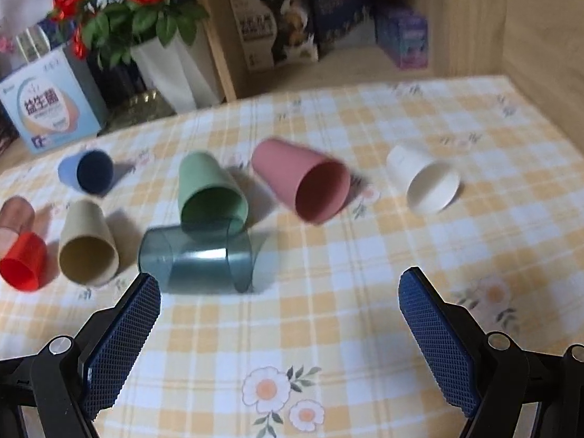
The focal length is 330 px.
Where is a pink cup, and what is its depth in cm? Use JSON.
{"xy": [318, 180], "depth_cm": 36.0}
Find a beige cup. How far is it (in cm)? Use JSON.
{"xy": [89, 260], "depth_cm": 33.7}
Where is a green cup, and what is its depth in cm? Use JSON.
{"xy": [207, 201], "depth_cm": 37.2}
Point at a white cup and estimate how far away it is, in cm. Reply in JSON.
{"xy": [429, 182], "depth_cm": 31.9}
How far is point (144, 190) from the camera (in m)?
0.441
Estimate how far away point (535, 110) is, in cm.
41.7
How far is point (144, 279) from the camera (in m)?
0.101
